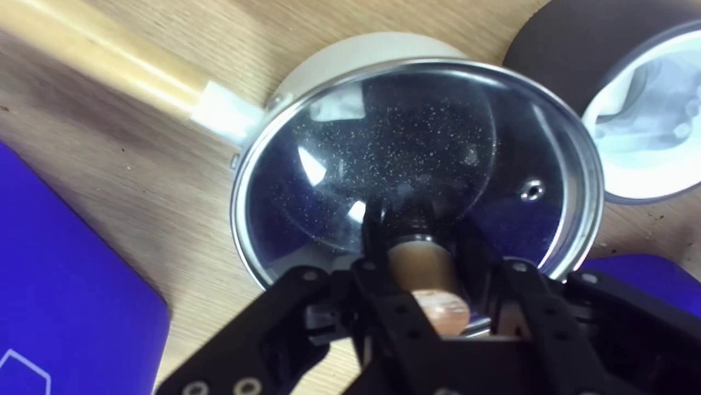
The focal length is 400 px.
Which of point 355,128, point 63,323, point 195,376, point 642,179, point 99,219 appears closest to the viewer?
point 195,376

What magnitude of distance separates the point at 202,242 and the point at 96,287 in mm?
76

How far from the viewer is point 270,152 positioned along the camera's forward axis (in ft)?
0.490

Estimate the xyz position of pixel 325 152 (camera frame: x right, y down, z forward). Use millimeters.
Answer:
(-10, -18, 156)

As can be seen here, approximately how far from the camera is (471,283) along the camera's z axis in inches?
5.80

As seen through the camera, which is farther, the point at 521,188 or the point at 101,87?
the point at 101,87

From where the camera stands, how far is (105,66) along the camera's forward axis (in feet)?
0.454

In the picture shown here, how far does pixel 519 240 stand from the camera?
0.179 meters

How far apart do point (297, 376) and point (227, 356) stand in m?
0.031

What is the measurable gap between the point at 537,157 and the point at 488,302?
6.3 centimetres

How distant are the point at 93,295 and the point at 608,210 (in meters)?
0.359

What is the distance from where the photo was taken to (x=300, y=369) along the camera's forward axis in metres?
0.114

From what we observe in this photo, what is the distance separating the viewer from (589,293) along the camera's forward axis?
0.113 m

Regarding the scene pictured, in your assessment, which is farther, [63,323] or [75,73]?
[75,73]

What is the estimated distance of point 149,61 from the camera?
0.469 feet

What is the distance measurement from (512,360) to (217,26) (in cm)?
21.7

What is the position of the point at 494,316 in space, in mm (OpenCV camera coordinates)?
(46, 38, 129)

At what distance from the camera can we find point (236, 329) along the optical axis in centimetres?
9.6

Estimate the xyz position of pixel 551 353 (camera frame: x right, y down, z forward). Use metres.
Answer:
(0.041, 0.031, 0.081)

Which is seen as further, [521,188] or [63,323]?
[63,323]

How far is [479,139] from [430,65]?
39 mm

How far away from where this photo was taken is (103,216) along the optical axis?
11.27 inches

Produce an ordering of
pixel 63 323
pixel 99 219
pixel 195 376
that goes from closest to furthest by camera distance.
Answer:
pixel 195 376 < pixel 63 323 < pixel 99 219
